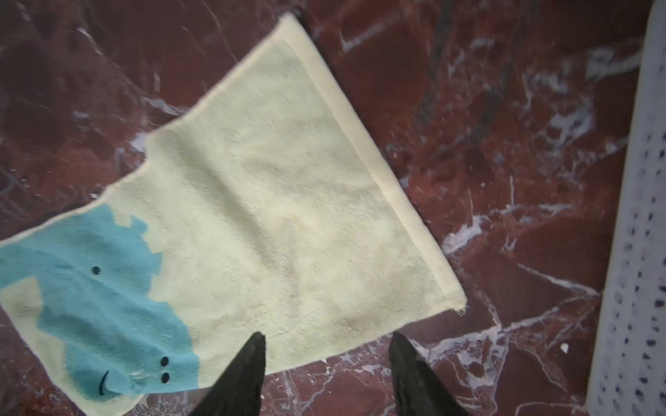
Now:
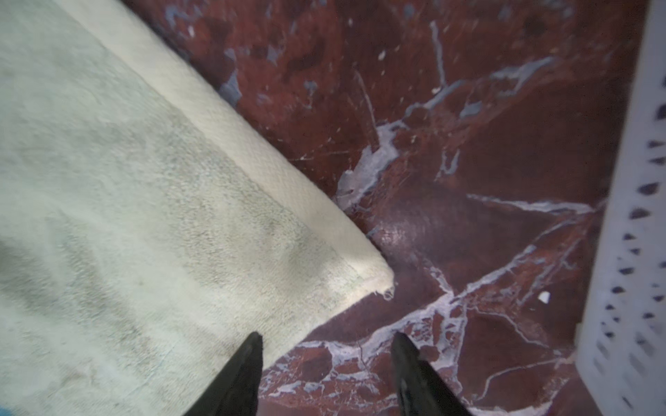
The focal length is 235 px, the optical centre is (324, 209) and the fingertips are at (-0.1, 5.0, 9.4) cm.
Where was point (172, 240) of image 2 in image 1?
[351, 245]
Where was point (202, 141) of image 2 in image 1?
[384, 202]
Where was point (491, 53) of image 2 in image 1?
[539, 196]
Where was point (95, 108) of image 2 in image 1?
[340, 176]
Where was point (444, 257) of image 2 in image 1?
[499, 299]
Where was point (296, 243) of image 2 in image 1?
[413, 266]
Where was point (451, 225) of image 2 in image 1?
[505, 280]
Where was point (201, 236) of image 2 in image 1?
[364, 248]
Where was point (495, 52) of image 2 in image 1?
[541, 196]
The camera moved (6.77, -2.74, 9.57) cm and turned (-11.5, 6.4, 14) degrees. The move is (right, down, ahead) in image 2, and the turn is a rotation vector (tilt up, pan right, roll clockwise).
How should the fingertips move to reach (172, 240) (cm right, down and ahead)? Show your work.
In image 1: (351, 245)
Lens distortion: small
With the camera's turn undone = (351, 245) rotated by (11.5, -6.4, -14) degrees = (327, 194)
Shift in x = 327 - 172 = 155 px
Pixels from centre = 327 - 324 = 3 px
Depth = (focal length * move right - pixels from centre * move ahead) / shift = (235 * 6.77 - 3 * 9.57) / 155 = (1590.95 - 28.71) / 155 = 1562.24 / 155 = 10.1 cm
Right of the camera = (x - centre x) * depth / focal length = (172 - 324) * 10.1 / 235 = -6.5 cm
Down from the camera = (y - centre y) * depth / focal length = (240 - 209) * 10.1 / 235 = 1.3 cm
From the fingertips = (right, down, depth) - fingertips = (-6.5, 1.3, 10.1) - (-0.1, 5.0, 9.4) = (-6.4, -3.7, 0.7) cm
Is that point where the fingertips would close? no
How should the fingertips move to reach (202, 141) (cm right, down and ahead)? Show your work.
In image 1: (384, 202)
Lens distortion: small
With the camera's turn undone = (384, 202) rotated by (11.5, -6.4, -14) degrees = (349, 143)
Shift in x = 349 - 202 = 147 px
Pixels from centre = 349 - 324 = 25 px
Depth = (focal length * move right - pixels from centre * move ahead) / shift = (235 * 6.77 - 25 * 9.57) / 147 = (1590.95 - 239.25) / 147 = 1351.7 / 147 = 9.2 cm
Right of the camera: about -4.8 cm
Down from the camera: about -2.5 cm
From the fingertips = (right, down, depth) - fingertips = (-4.8, -2.5, 9.2) - (-0.1, 5.0, 9.4) = (-4.7, -7.5, -0.2) cm
Is that point where the fingertips would close? no
